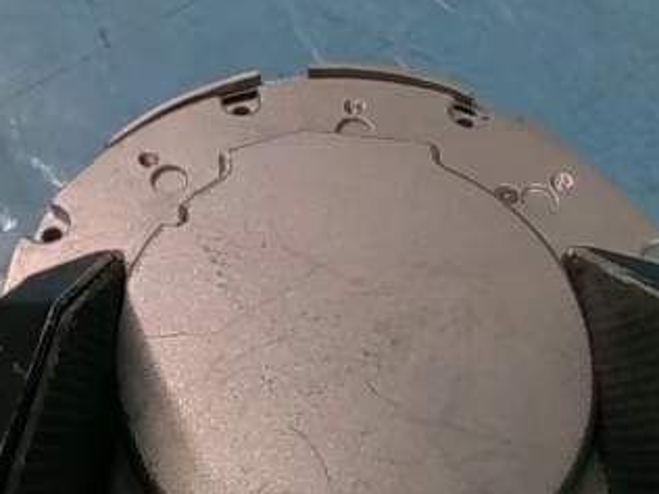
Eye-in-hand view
Prompt: Find the distance between the point at [503, 442] and the camera. Answer in cm. No need to be exact. Reply in plain English.
Response: I'd estimate 9 centimeters.

Prompt: Find the distance between the point at [318, 276] and the camera. Answer in cm. No need to be exact. Reply in plain English.
Response: I'd estimate 10 centimeters.

Prompt: Find the distance between the point at [192, 238] and the camera. Answer in cm. No need to be exact. Reply in plain English.
Response: I'd estimate 10 centimeters.

Prompt: Find the distance between the point at [432, 151] and the camera. Answer in cm. No need to be exact. Reply in plain English.
Response: I'd estimate 11 centimeters.

Prompt: Find the distance between the point at [532, 96] and the camera. Answer in cm. No need to be exact. Reply in plain English.
Response: I'd estimate 17 centimeters.

Prompt: Find the distance between the point at [307, 457] and the camera. Answer in cm. No need to be exact. Reply in plain English.
Response: I'd estimate 9 centimeters.

Prompt: What distance separates the point at [9, 44] from the camera, in cm? No need to be exact. Reply in plain English.
Response: Depth: 19 centimeters.

